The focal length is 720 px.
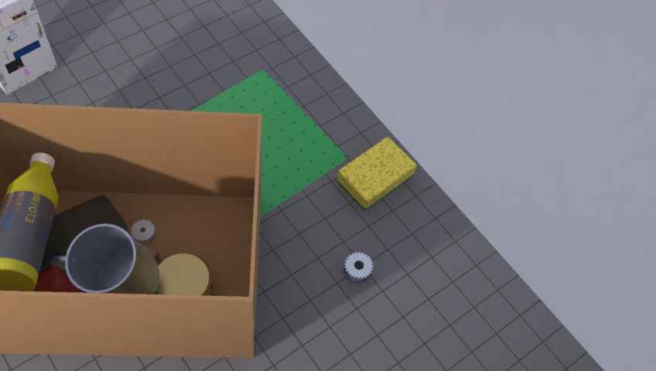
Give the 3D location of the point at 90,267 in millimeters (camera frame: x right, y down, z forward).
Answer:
(-317, 110, 952)

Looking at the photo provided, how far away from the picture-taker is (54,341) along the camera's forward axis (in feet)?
3.051

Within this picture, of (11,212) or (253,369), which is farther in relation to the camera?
(253,369)

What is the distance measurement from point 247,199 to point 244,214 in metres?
0.027

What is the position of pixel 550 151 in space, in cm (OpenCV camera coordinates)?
(63.1, -9.5, 203.0)

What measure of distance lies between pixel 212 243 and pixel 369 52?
1224 mm

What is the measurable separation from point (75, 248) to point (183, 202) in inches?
9.30

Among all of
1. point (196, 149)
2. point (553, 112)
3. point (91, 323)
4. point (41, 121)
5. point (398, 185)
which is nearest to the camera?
point (91, 323)

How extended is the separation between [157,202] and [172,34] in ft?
1.133

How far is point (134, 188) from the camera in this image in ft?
3.607

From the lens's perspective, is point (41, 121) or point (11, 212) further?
point (41, 121)

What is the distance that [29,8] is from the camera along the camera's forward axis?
3.582ft

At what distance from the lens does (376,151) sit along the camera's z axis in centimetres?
115.1

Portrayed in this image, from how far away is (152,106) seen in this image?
1200 mm

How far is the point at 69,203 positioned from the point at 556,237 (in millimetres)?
1284

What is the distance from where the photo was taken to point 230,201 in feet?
3.668

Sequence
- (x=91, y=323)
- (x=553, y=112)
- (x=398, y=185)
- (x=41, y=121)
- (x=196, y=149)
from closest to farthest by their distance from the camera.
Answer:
(x=91, y=323)
(x=41, y=121)
(x=196, y=149)
(x=398, y=185)
(x=553, y=112)

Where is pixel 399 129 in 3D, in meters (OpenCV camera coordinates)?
(0.203, -0.159, 2.025)

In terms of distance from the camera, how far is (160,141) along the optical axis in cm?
98.6

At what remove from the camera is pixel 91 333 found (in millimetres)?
905

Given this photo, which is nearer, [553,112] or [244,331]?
[244,331]

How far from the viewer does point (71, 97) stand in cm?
119.5

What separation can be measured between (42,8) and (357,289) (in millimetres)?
764
